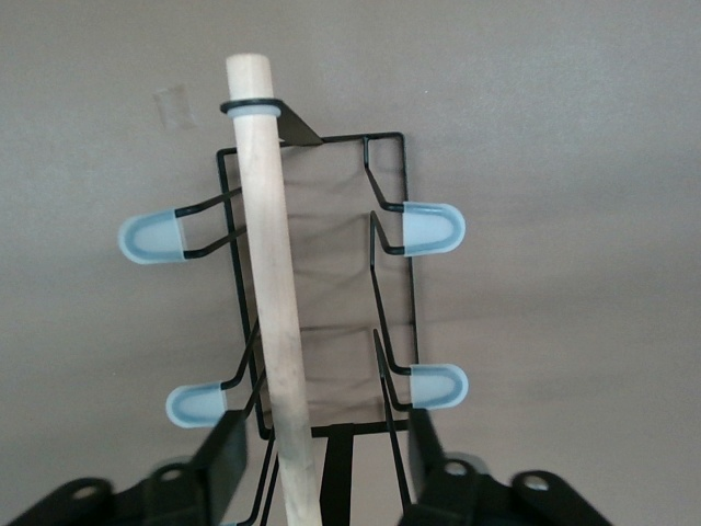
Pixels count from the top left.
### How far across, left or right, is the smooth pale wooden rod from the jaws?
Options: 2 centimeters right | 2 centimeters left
2 centimeters left

